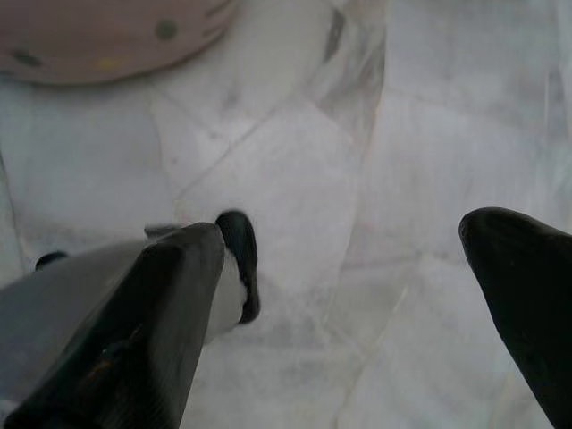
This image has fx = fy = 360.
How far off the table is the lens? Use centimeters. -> 64.4 centimetres
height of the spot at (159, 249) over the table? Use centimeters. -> 56.8 centimetres
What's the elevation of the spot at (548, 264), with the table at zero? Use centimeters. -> 58.1 centimetres
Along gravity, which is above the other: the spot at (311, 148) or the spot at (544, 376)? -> the spot at (544, 376)
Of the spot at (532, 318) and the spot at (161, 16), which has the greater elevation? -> the spot at (532, 318)
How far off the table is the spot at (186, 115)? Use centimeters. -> 0.0 centimetres
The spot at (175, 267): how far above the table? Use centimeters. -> 57.3 centimetres
